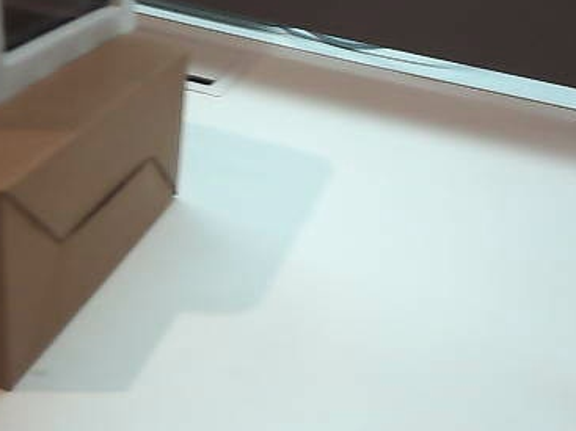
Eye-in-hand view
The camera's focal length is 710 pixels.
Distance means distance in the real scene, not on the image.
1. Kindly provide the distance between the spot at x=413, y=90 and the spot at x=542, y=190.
6.8 inches
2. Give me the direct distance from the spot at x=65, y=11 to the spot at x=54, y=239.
4.6 inches
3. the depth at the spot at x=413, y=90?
24.8 inches
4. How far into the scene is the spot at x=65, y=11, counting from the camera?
13.1 inches
